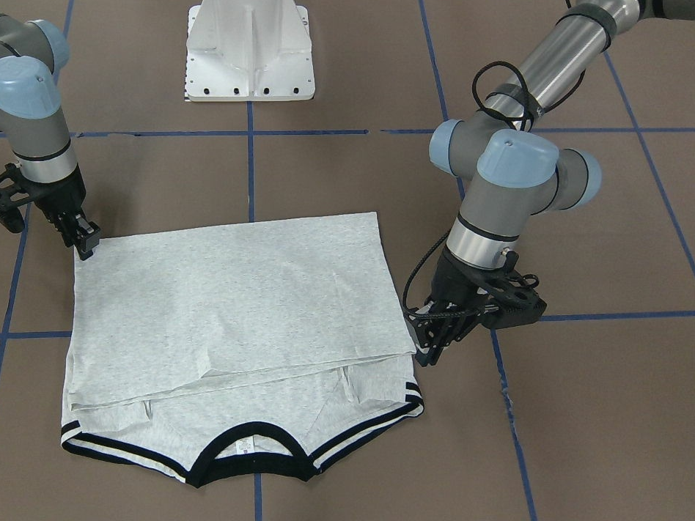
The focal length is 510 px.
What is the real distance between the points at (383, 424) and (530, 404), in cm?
24.2
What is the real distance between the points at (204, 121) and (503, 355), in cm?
70.2
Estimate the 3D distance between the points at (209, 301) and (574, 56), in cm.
65.4
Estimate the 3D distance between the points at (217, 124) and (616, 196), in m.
0.789
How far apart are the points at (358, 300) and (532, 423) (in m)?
0.327
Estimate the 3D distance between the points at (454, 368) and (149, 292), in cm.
51.3
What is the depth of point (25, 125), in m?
0.618
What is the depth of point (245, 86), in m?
1.023
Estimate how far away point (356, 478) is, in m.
0.747
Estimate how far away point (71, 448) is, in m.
0.734
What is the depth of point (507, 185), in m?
0.548
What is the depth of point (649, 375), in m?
0.831
